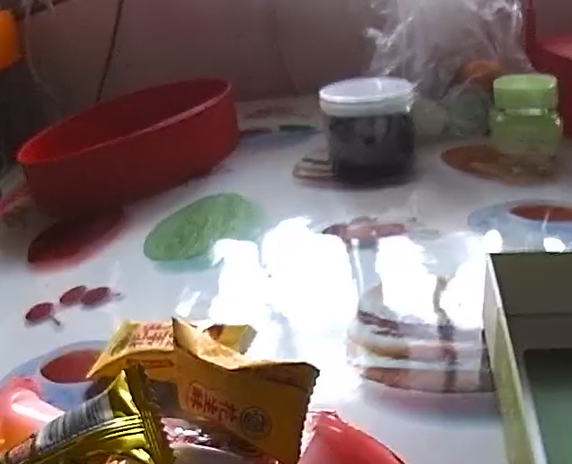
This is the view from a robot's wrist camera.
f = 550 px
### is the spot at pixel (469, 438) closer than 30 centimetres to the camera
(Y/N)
Y

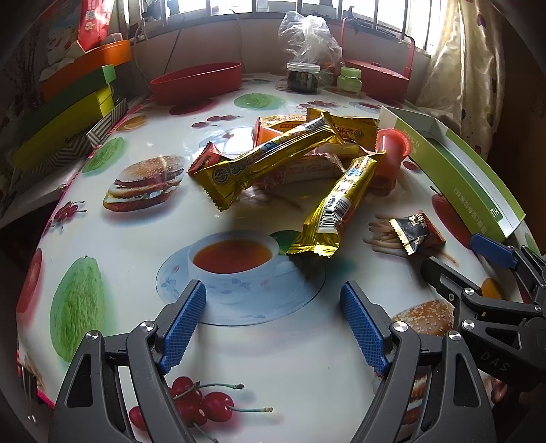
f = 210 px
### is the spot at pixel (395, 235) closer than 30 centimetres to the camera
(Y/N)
Y

